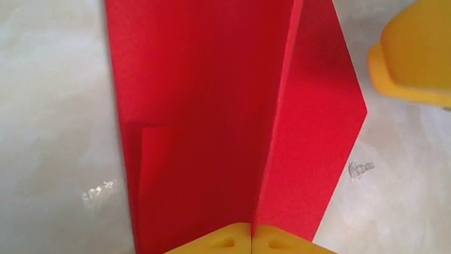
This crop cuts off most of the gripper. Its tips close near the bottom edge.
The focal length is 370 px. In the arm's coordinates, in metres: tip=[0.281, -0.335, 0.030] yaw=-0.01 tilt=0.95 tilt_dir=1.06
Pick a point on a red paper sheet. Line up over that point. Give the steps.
Red paper sheet: at (242, 107)
Going straight down, the gripper lands at: (222, 242)
Offset right in the image: about 0.005 m
Offset up in the image: about 0.041 m
Image right, in the arm's axes = (cos(yaw), sin(yaw)) = (cos(-0.01), sin(-0.01)) = (1.000, -0.010)
Image up, in the arm's axes = (-sin(yaw), cos(yaw)) = (0.010, 1.000)
Move = offset right * image right + offset up * image up = 0.005 * (1.000, -0.010) + 0.041 * (0.010, 1.000) = (0.005, 0.041) m
Target = tip + move = (0.281, -0.335) + (0.005, 0.041) = (0.286, -0.294) m
Distance to move = sqrt(0.005^2 + 0.041^2) = 0.041 m
Lined up to begin with (within 0.02 m)? 0.041 >= 0.02, so no
